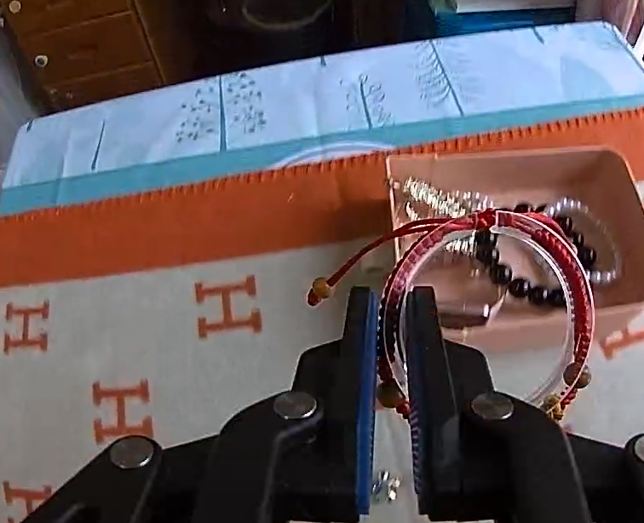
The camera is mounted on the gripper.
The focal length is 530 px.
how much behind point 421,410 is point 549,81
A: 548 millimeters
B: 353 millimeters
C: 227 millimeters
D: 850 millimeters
B: 353 millimeters
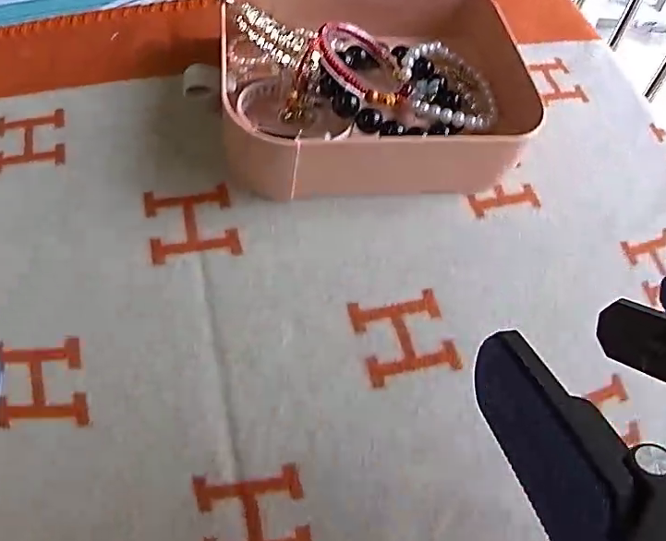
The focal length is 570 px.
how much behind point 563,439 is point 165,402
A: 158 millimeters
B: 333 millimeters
A: 158 millimeters
